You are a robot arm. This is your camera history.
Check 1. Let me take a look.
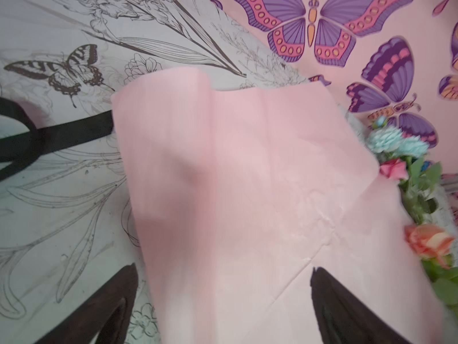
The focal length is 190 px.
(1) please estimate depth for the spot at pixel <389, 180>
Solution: 490 mm
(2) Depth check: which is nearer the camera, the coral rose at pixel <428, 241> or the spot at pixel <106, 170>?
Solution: The spot at pixel <106, 170>
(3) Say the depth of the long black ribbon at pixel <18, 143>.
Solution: 163 mm
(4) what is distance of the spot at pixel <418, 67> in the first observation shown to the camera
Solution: 441 mm
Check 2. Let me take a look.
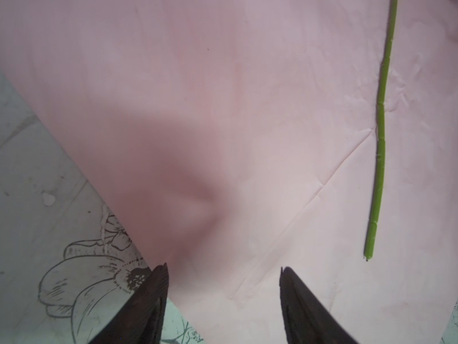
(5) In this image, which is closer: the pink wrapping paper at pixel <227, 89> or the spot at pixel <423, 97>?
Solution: The pink wrapping paper at pixel <227, 89>
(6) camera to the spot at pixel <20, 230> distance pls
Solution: 90 mm
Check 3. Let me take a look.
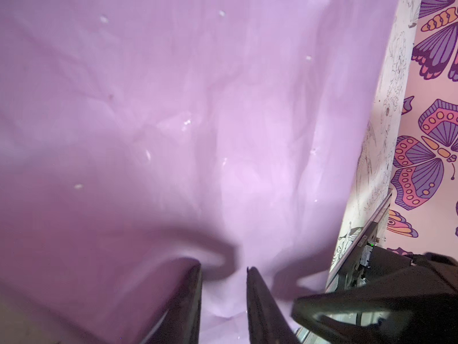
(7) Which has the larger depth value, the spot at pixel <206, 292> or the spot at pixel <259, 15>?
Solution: The spot at pixel <206, 292>
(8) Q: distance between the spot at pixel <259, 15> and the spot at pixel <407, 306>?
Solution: 149 mm
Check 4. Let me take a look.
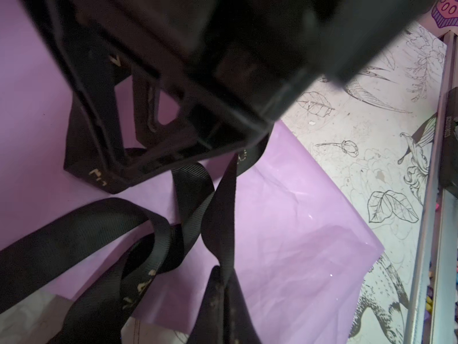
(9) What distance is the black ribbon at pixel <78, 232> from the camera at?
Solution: 104 mm
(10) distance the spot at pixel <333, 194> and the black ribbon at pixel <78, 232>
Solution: 177 mm
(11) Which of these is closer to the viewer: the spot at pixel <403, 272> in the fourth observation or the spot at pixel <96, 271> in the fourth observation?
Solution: The spot at pixel <96, 271> in the fourth observation
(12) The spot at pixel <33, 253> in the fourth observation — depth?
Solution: 96 mm
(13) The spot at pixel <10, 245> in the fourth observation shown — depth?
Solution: 94 mm
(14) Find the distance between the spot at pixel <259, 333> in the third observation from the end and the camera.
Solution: 144 mm
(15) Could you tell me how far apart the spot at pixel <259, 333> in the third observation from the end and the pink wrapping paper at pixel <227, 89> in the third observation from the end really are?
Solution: 165 mm
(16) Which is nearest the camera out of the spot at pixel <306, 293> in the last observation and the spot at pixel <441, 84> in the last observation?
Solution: The spot at pixel <306, 293> in the last observation
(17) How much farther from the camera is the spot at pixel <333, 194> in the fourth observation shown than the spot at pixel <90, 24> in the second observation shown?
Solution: 60 mm
